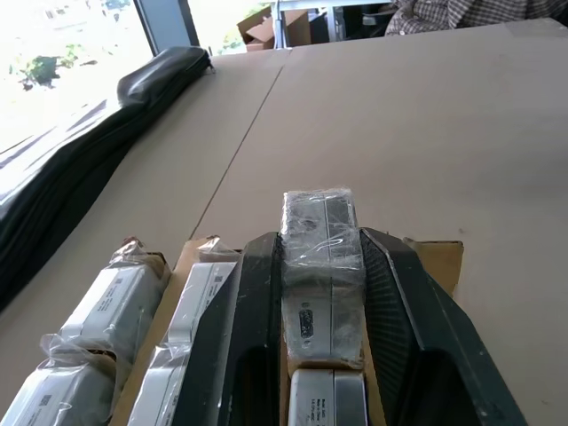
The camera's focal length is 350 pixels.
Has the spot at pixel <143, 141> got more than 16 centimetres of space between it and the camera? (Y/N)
Y.
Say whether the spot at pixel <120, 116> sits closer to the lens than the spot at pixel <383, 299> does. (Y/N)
N.
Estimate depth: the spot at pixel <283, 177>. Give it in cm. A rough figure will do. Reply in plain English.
Seen from the camera, the spot at pixel <283, 177> lies at a depth of 28 centimetres.
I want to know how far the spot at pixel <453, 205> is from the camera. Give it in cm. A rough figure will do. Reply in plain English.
The camera sees the spot at pixel <453, 205> at a depth of 22 centimetres.
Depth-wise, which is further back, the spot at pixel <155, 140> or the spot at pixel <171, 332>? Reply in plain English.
Looking at the spot at pixel <155, 140> and the spot at pixel <171, 332>, the one further back is the spot at pixel <155, 140>.
